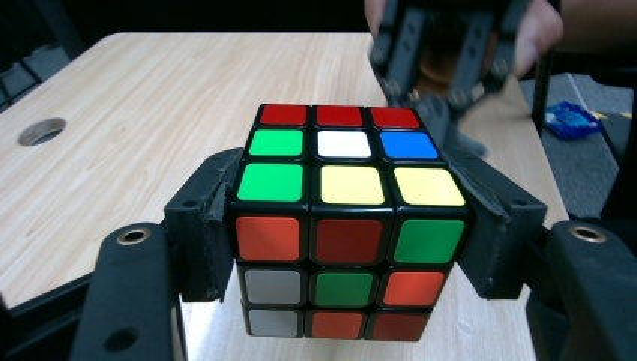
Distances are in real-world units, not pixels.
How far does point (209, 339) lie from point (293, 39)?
0.41 meters

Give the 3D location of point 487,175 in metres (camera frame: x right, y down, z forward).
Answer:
(0.042, -0.001, 0.081)

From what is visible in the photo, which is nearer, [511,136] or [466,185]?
[466,185]

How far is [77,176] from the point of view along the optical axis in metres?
0.31

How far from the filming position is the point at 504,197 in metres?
0.07

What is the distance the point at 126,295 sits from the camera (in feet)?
0.18

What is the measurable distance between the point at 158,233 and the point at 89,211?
26.7 centimetres

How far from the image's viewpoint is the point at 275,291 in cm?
9.3

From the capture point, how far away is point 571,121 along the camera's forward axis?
1.33 m

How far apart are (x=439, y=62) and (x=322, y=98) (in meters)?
0.18

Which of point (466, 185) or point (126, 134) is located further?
point (126, 134)

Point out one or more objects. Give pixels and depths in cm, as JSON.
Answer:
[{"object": "colourful puzzle cube", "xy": [346, 226], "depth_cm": 7.9}]

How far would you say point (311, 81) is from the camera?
39.2 centimetres

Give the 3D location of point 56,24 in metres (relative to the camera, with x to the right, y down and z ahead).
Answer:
(-0.927, -0.551, 1.144)

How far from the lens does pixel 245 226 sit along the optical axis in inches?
3.13

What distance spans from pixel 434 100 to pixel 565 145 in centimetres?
149.0

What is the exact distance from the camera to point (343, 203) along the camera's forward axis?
77 mm

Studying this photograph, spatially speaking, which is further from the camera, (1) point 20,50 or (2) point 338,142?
(1) point 20,50
